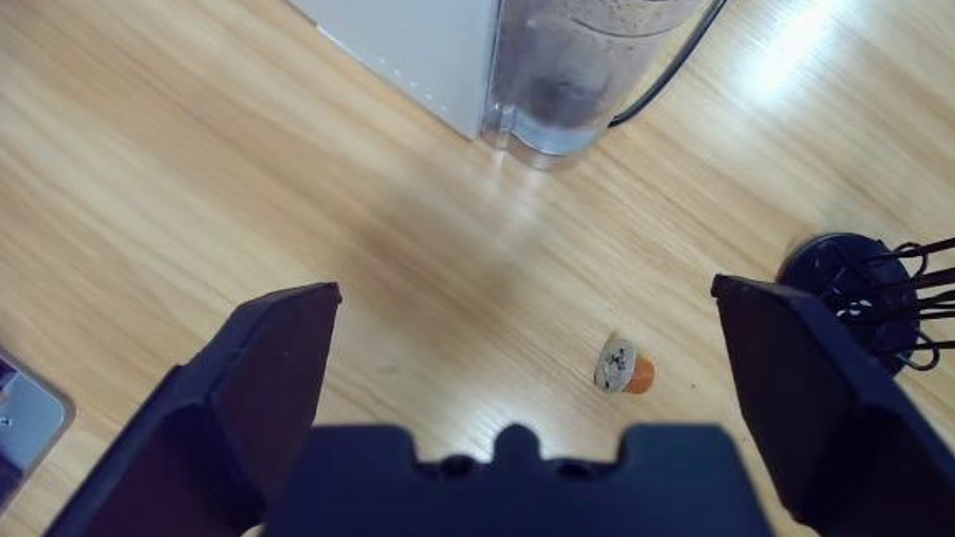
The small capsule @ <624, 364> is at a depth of 32.2 cm.
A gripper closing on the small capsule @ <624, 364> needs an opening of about 3.8 cm.
